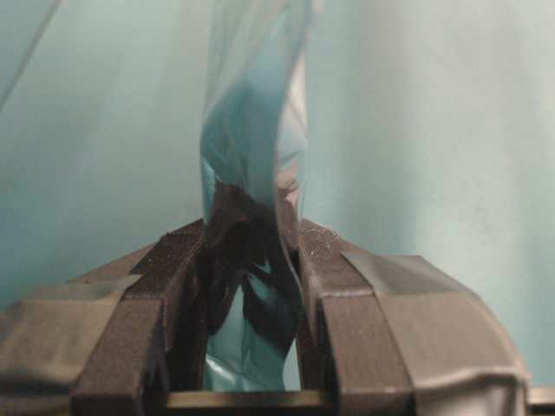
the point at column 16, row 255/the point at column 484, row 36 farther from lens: The point at column 484, row 36.
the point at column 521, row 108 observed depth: 201 millimeters.
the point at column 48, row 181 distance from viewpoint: 168 millimeters.
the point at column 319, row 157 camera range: 184 millimeters.
